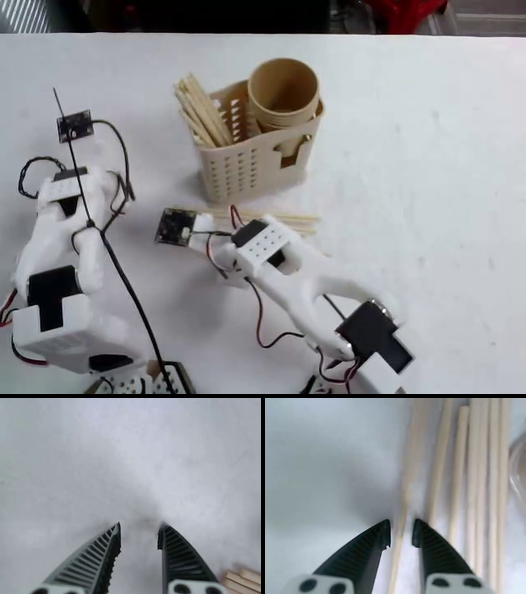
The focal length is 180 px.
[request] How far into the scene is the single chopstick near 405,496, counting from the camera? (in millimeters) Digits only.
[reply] 133
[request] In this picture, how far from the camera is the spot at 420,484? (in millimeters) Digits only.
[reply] 131
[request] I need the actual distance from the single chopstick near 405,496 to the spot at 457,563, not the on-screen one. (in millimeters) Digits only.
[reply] 60
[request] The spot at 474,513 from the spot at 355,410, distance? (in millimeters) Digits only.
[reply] 107
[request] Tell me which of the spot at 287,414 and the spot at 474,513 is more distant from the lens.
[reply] spot at 474,513
